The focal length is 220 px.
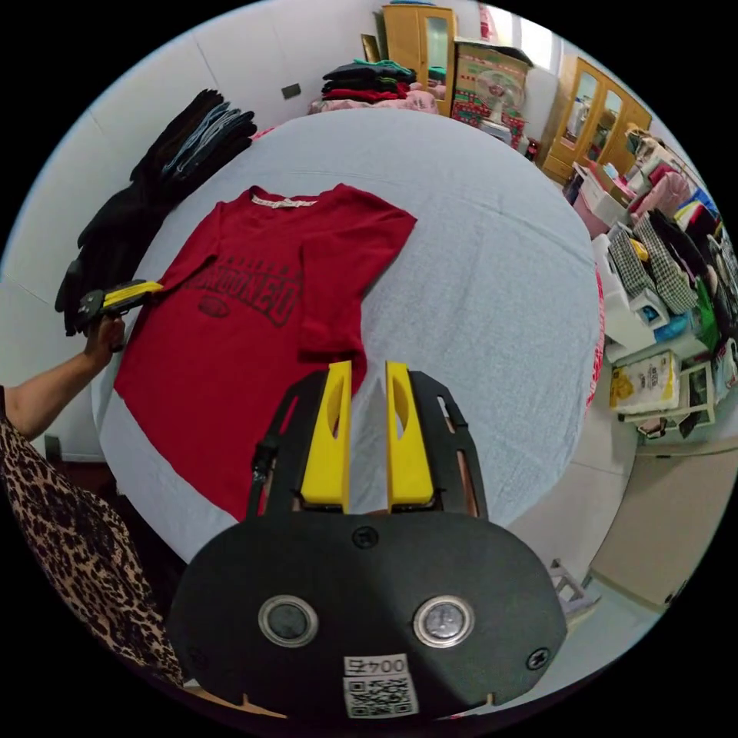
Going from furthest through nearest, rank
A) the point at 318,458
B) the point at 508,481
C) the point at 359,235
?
1. the point at 359,235
2. the point at 508,481
3. the point at 318,458

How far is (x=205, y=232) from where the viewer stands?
24.3 centimetres

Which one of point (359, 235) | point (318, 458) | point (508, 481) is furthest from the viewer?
point (359, 235)

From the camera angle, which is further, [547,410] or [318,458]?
[547,410]

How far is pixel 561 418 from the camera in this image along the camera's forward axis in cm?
16.1

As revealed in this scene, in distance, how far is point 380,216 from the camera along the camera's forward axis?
8.11 inches

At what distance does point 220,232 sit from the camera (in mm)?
247

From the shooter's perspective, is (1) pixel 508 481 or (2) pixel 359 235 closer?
(1) pixel 508 481

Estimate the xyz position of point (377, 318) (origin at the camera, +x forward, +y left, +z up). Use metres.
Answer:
(0.193, -0.005, 0.051)

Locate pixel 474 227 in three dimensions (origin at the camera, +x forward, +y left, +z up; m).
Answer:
(0.197, -0.118, 0.168)

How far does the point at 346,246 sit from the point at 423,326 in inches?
4.62

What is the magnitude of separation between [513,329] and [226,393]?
29.3 centimetres

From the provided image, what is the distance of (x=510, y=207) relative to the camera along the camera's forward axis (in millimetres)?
199

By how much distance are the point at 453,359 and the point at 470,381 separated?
0.03 metres

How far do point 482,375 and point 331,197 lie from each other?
0.906 ft

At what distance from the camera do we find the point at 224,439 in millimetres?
185

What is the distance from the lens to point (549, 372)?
0.17 meters

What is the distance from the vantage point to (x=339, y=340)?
0.610 feet

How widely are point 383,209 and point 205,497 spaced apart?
1.270 feet

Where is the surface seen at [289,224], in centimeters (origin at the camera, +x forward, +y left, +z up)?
(22.4, 10.3, 19.0)

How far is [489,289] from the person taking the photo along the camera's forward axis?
0.19 m

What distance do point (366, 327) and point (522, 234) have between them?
226 millimetres
